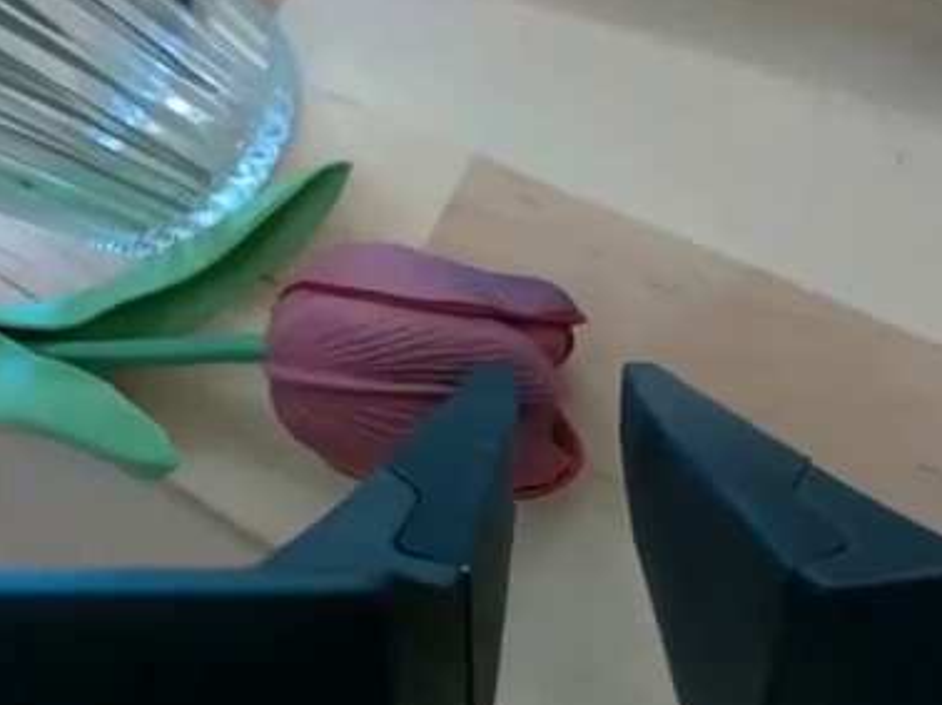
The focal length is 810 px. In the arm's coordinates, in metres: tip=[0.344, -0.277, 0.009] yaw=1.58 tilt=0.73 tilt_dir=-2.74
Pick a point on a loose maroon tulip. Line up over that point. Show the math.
Loose maroon tulip: pixel (414, 354)
Going straight down, the gripper lands at: (611, 417)
Offset right in the picture ≈ -0.023 m
Offset up in the picture ≈ 0.007 m
Picture right, in the arm's axes = (cos(yaw), sin(yaw)) = (cos(1.58), sin(1.58)) = (-0.009, 1.000)
Picture up, in the arm's axes = (-sin(yaw), cos(yaw)) = (-1.000, -0.009)
Move = offset right × picture right + offset up × picture up = -0.023 × (-0.009, 1.000) + 0.007 × (-1.000, -0.009) = (-0.007, -0.023) m
Target = tip + move = (0.344, -0.277) + (-0.007, -0.023) = (0.337, -0.300) m
Length of the move = √((-0.007)² + (-0.023)²) = 0.024 m
Lined up to begin with (within 0.02 m)? 0.024 ≥ 0.02, so no
